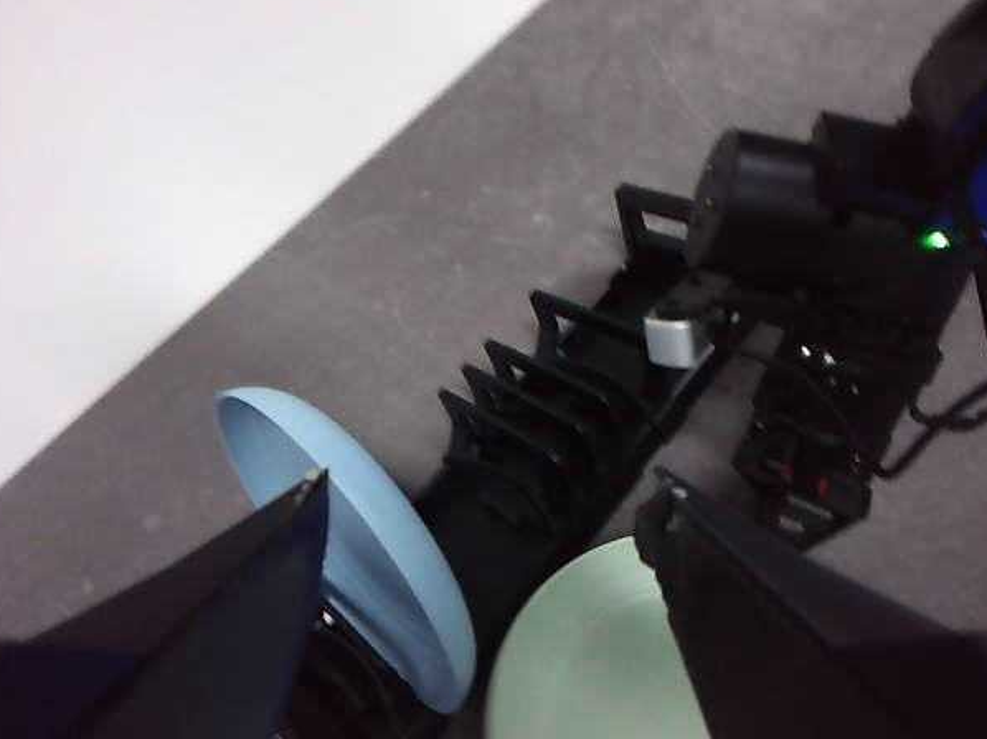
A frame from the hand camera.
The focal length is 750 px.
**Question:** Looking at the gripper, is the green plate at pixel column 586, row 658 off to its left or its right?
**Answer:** right

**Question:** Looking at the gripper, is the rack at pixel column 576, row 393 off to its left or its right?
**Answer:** right

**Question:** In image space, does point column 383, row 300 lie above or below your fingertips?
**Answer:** above

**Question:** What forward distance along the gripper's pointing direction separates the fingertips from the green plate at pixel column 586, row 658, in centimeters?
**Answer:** approx. 21.6 centimeters

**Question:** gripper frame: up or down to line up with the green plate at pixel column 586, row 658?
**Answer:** down

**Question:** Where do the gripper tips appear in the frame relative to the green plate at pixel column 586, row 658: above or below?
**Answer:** above

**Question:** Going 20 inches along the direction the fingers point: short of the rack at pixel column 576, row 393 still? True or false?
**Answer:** false

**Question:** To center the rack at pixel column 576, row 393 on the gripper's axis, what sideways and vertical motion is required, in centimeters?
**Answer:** 5.2 centimeters to the right; 11.2 centimeters down

